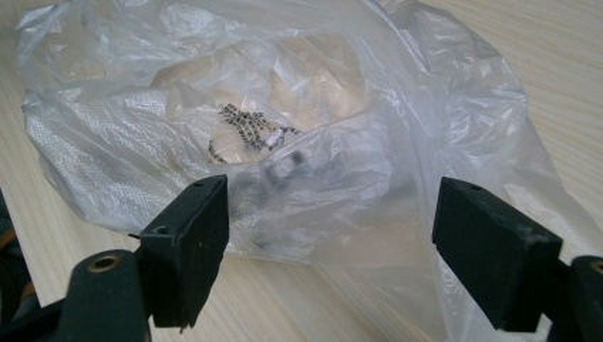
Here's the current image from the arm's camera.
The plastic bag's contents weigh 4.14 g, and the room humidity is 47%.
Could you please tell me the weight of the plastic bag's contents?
4.14 g
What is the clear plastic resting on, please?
A light wood-grain surface.
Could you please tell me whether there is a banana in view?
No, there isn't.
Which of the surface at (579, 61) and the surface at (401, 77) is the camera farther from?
The surface at (579, 61).
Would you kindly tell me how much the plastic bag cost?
The photo can't show that.
